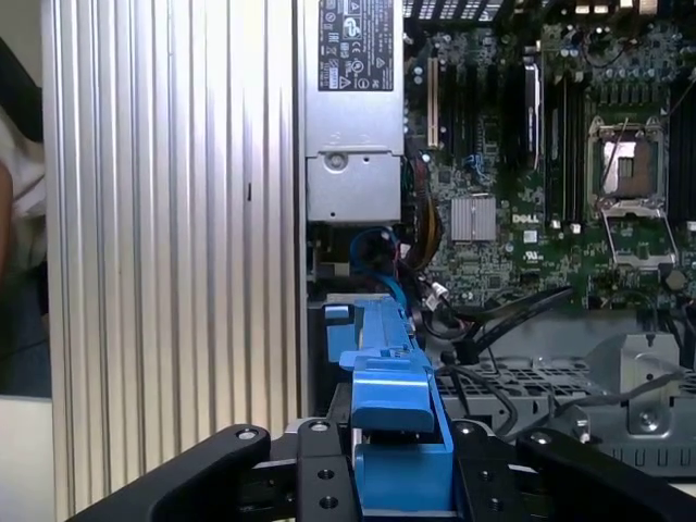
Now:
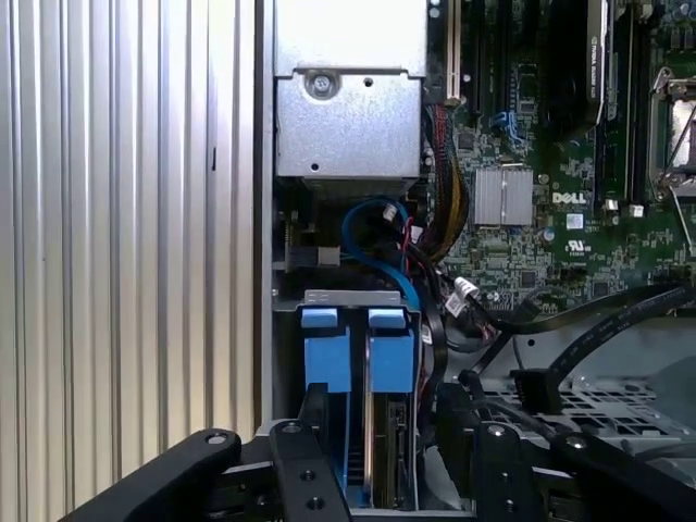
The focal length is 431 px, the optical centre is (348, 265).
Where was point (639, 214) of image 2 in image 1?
[578, 231]
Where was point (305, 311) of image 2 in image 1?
[327, 308]
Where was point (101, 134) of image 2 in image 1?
[162, 175]
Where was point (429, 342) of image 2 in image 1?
[413, 330]
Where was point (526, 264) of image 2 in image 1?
[493, 270]
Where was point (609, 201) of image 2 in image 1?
[554, 221]
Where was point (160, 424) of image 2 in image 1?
[211, 399]
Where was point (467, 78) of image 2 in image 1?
[443, 130]
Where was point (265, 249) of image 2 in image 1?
[302, 268]
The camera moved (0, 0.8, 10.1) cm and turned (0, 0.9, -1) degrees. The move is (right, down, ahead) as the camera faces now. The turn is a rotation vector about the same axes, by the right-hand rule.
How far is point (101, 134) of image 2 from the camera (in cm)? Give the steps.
Same point in image 1: (162, 175)
Lens distortion: small
With the camera's turn undone = (162, 175) rotated by (0, -0.9, 1) degrees = (156, 171)
Shift in x = 156 - 101 = 55 px
Pixels from centre = 156 - 348 = -192 px
Depth = (focal length * move right - pixels from centre * move ahead) / shift = (431 * 0 - (-192) * 10.1) / 55 = (0 - (-1939.2)) / 55 = 1939.2 / 55 = 35.3 cm
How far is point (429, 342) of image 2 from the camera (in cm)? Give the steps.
Same point in image 1: (413, 330)
Lens distortion: small
With the camera's turn undone = (413, 330) rotated by (0, -0.9, 1) degrees = (405, 331)
Shift in x = 405 - 429 = -24 px
Pixels from centre = 405 - 348 = 57 px
Depth = (focal length * move right - pixels from centre * move ahead) / shift = (431 * 0 - 57 * 10.1) / (-24) = (0 - 575.7) / (-24) = -575.7 / (-24) = 24.0 cm
